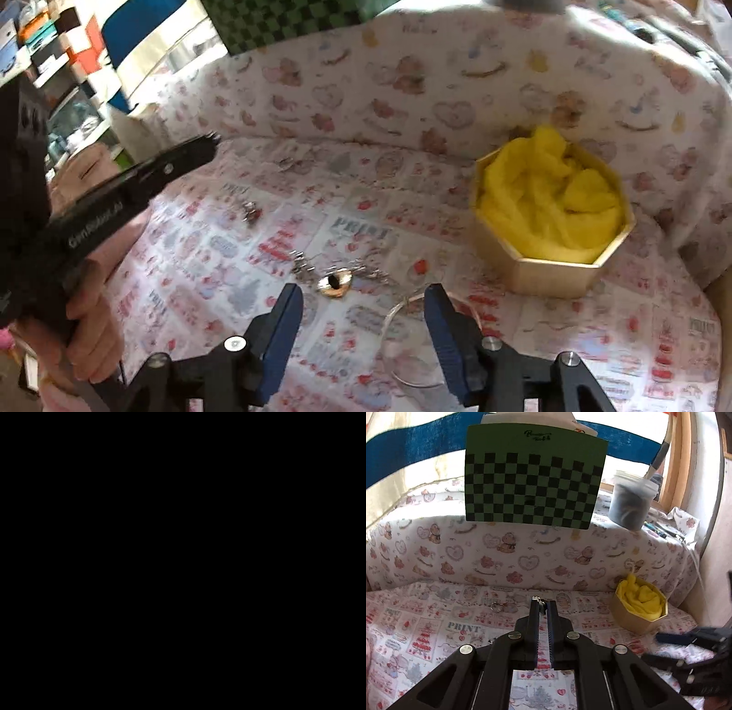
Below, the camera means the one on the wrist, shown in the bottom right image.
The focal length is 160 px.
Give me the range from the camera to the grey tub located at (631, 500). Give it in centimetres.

24 cm

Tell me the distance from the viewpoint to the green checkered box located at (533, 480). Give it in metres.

0.17 m

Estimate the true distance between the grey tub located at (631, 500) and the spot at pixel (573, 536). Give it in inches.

5 in

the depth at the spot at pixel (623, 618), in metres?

0.24 m

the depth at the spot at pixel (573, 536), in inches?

10 in

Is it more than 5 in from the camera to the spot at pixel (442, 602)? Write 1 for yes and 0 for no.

1

